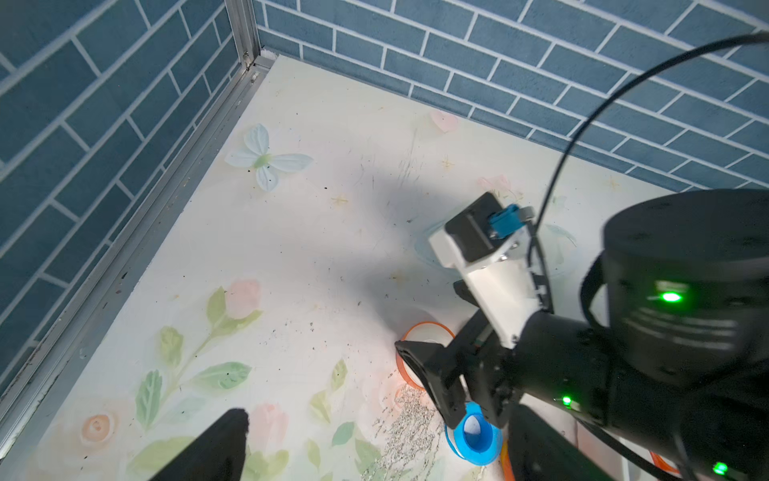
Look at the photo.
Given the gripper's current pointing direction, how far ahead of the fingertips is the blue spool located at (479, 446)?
11.0 centimetres
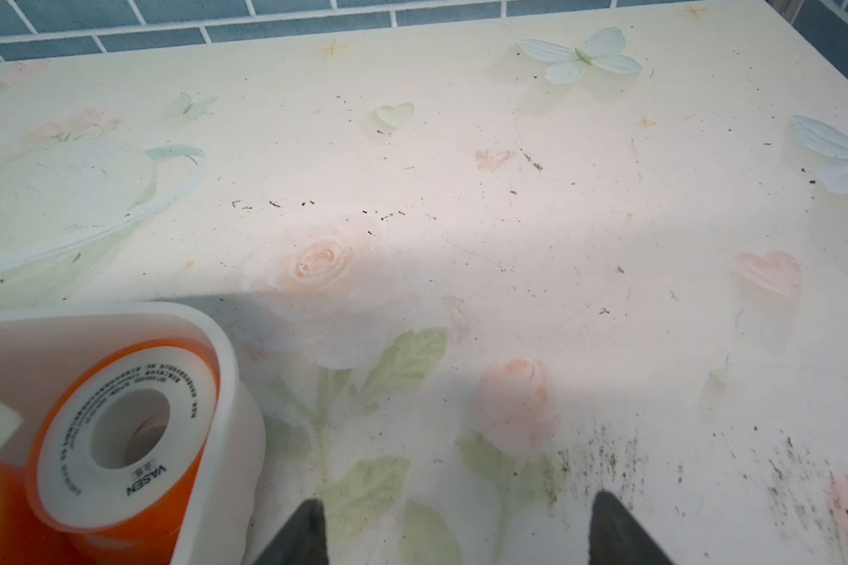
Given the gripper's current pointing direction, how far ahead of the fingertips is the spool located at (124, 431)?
7.4 centimetres
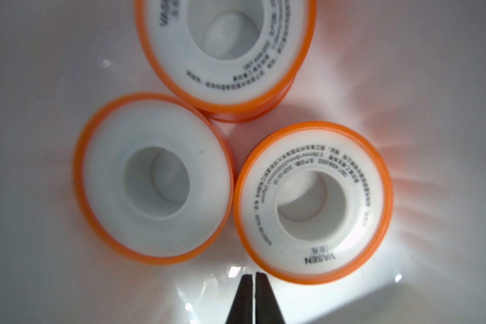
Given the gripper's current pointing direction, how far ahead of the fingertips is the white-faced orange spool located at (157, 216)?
0.6 centimetres
